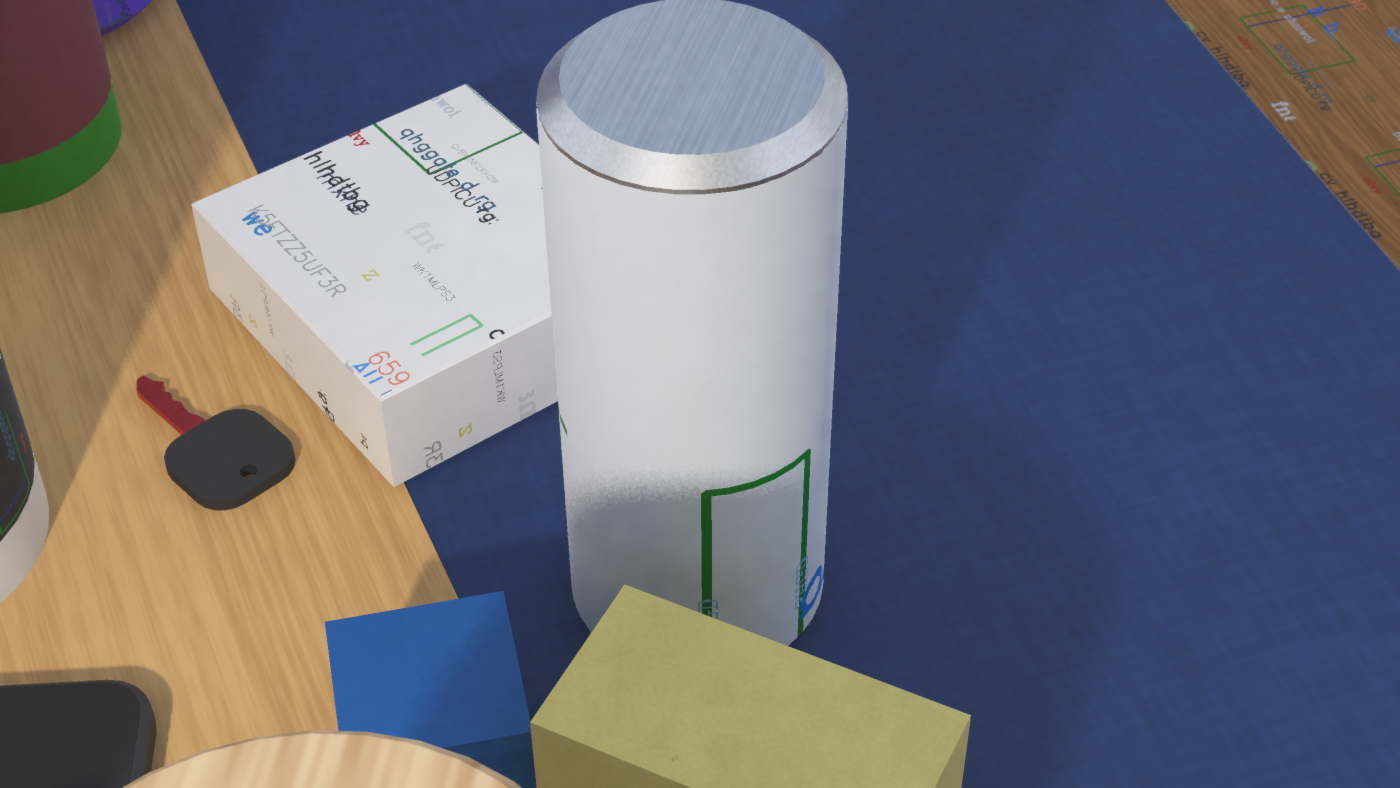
Relative to the camera, the can at column 695, row 306 sits at a depth of 36 cm.
Relative to the camera, the block at column 437, row 680 sits at a depth of 39 cm.
Relative to the camera, the key at column 220, row 451 sits at a depth of 48 cm.
Relative to the camera, the box at column 398, row 278 sits at a depth of 48 cm.
Relative to the camera, the spot at pixel column 171, row 140 sits at a depth of 57 cm.
